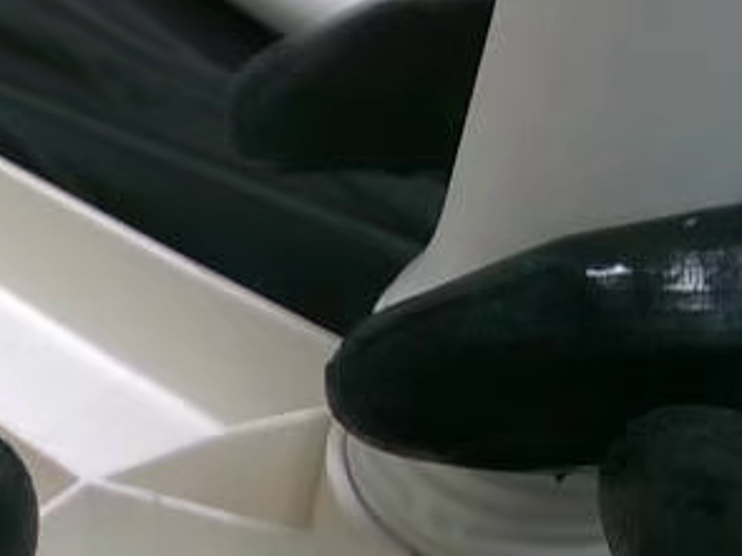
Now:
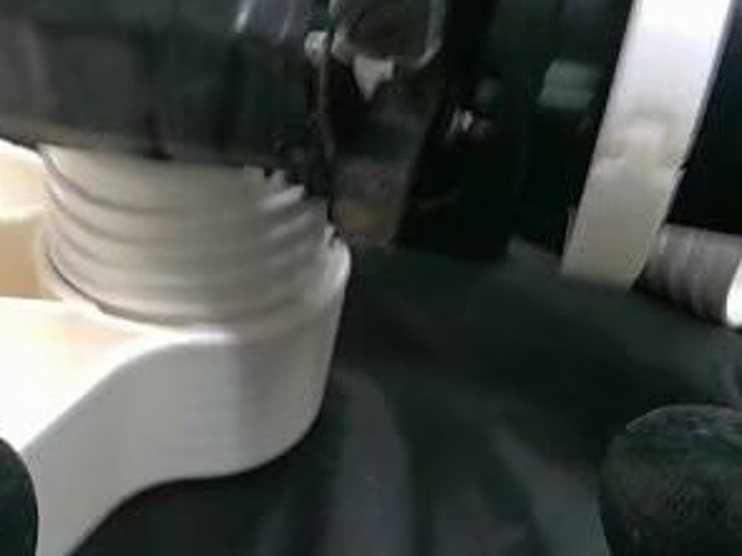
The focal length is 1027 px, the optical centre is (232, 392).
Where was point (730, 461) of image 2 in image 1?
on the gripper
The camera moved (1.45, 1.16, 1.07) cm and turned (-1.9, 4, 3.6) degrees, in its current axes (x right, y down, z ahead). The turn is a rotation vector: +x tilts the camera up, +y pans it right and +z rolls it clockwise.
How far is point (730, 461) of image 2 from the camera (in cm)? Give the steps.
In image 1: it moves with the camera, so can't triangulate
Depth ≈ 8.2 cm
